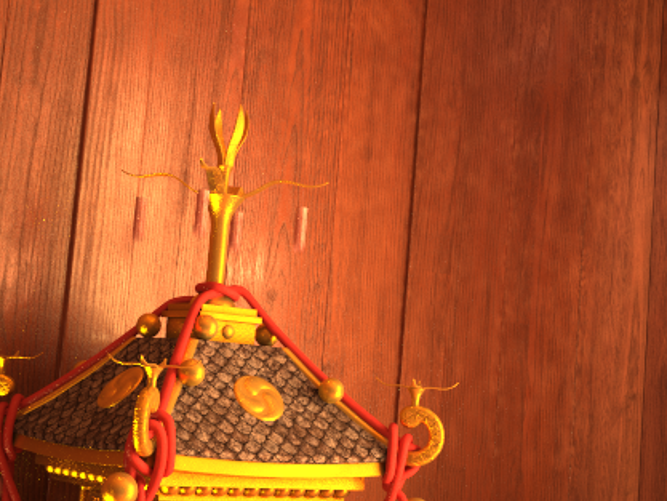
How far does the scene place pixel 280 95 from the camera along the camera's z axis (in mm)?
2916

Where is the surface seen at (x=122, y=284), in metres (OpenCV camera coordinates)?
(-0.40, 0.06, 2.67)

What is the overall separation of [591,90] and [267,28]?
38.5 inches

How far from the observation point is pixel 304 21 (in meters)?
2.96

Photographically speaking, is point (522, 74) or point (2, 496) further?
point (522, 74)

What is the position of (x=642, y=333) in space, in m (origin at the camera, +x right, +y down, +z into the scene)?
(0.79, 0.21, 3.58)

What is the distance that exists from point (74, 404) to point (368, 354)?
2.73 feet

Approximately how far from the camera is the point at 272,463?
7.24 feet

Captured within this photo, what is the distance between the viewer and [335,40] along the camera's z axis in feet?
9.86

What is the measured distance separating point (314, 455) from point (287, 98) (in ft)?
3.05

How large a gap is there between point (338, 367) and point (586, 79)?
1038 millimetres

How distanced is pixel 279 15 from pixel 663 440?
4.80 feet

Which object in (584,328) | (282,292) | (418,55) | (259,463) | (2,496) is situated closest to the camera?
(259,463)

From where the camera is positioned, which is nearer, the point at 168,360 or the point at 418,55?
the point at 168,360

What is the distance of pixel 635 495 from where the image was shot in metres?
3.54

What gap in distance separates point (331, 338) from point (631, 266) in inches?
38.1

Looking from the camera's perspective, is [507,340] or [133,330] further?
[507,340]

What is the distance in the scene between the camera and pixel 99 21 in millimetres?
2655

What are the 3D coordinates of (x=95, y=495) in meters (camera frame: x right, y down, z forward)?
(-0.40, 0.41, 2.39)

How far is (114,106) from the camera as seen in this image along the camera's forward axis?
8.76 ft

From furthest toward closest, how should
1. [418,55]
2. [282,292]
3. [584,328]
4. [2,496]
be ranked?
1. [584,328]
2. [418,55]
3. [282,292]
4. [2,496]

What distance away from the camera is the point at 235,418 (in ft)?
7.31

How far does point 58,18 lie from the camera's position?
2.61m
